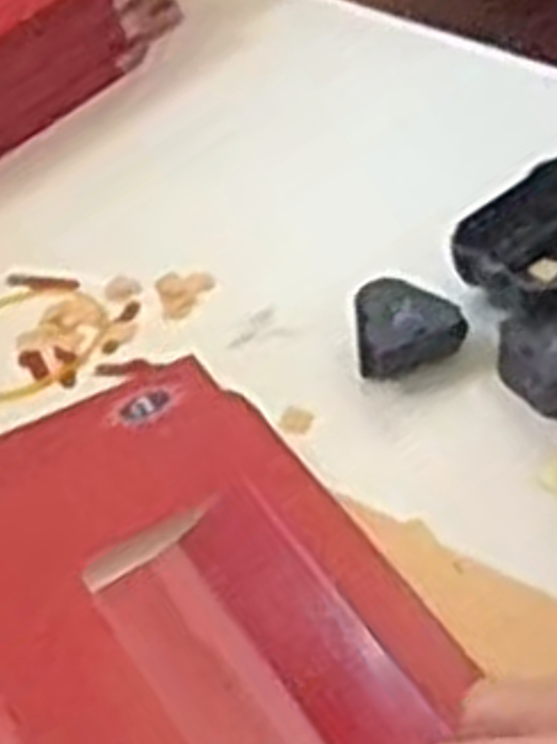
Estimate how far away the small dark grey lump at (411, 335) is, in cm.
57.0
